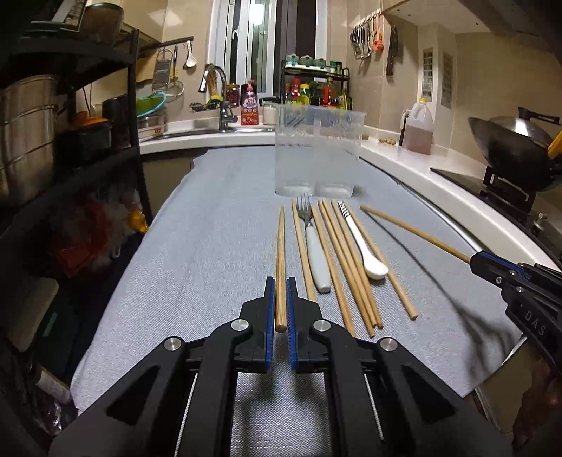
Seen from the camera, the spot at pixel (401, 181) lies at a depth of 46 cm.
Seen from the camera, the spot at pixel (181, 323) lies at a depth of 15 cm.
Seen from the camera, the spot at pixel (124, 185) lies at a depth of 71 cm.
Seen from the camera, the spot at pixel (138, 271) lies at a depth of 19 cm.
